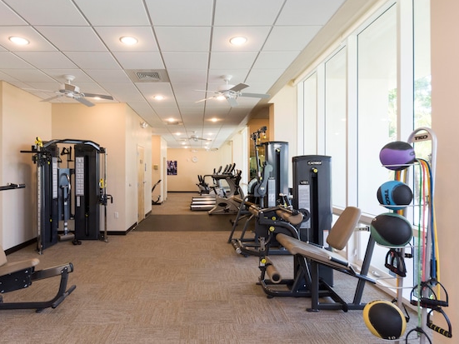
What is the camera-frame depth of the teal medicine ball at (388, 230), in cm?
175.2
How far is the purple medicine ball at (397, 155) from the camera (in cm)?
180.8
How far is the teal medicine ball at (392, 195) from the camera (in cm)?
176.2
